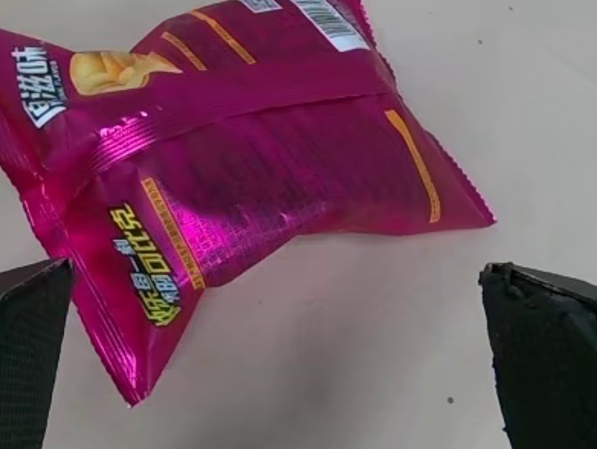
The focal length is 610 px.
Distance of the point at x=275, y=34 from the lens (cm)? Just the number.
21.6
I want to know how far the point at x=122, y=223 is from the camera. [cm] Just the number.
15.4
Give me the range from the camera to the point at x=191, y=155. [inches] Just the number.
6.6
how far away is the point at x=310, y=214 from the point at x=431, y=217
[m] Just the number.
0.055
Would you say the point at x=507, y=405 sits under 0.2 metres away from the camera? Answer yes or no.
yes
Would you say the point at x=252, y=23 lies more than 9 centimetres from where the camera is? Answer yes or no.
yes
